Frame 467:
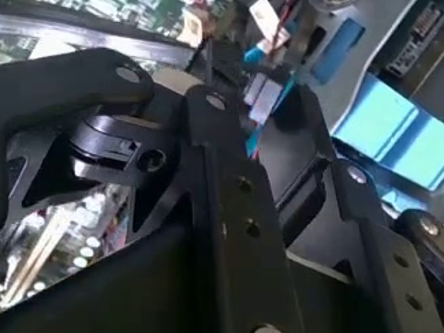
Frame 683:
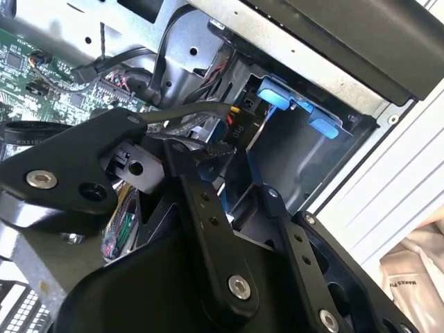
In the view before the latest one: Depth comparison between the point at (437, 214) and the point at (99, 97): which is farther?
point at (437, 214)

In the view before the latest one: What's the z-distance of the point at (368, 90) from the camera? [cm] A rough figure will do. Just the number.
20

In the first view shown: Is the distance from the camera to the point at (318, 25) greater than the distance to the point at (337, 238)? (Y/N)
Y

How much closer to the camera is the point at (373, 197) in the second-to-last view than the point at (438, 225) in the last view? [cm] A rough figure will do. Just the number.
53

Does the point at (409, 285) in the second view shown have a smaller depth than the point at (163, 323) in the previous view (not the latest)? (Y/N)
N

